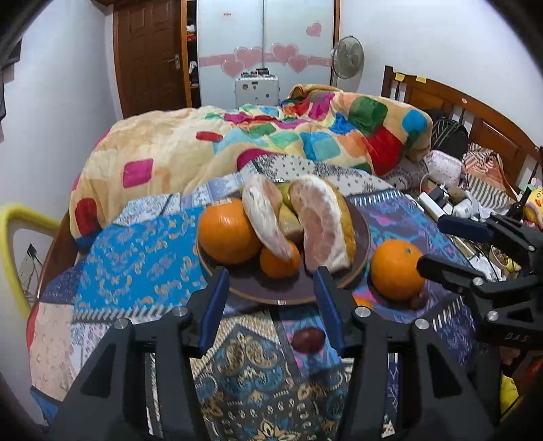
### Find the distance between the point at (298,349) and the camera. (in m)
about 0.144 metres

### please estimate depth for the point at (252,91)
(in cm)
about 143.6 centimetres

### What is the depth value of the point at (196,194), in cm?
about 41.6 centimetres

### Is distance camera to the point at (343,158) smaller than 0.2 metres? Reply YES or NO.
NO

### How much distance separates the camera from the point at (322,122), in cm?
about 77.6 centimetres

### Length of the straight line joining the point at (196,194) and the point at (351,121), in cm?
about 61.2 centimetres

